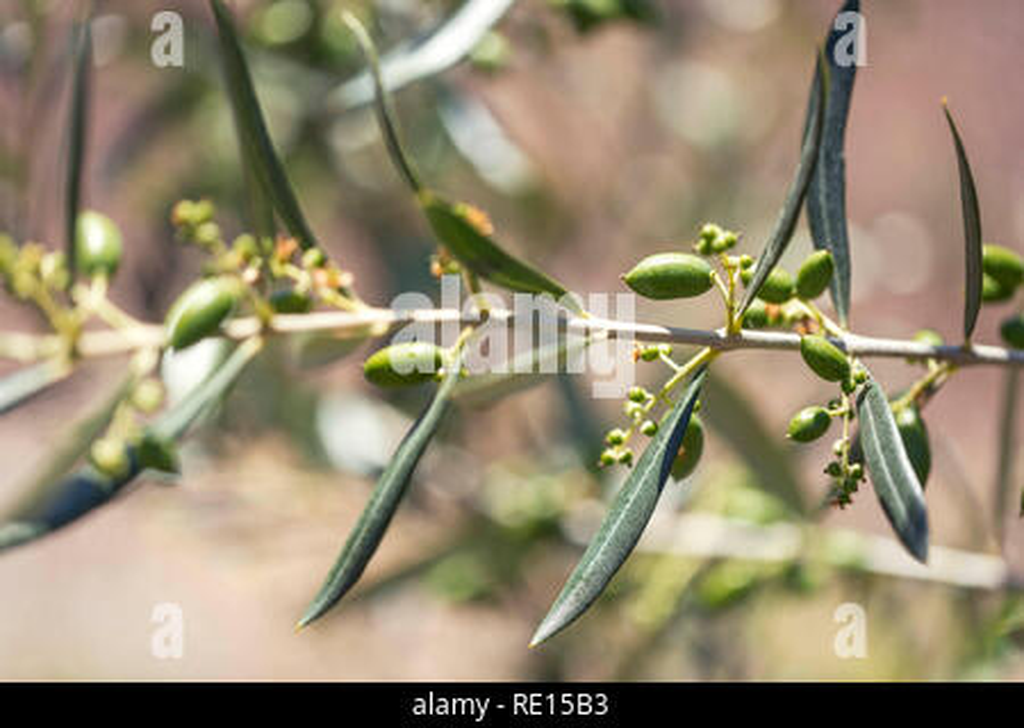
Please tell me the depth of the narrow green leaf @ <622, 519> as seen from the camera. (Unit: millimetres) Answer in JSON.
Answer:
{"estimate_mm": 252}
For my lab report, what is the width of the unripe olive @ <670, 276> in millimetres? Answer in JSON.
Answer:
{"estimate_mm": 7}
What is the maximum extent of the unripe olive @ <670, 276> in millimetres? Answer in JSON.
Answer:
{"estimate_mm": 14}
What size is the olive leaf @ <383, 501> along its longest edge in millimetres? Answer in JSON.
Answer:
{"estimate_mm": 52}
depth from camera for the unripe olive @ <670, 276>
(Unit: millimetres) Answer in JSON.
Answer:
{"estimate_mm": 259}
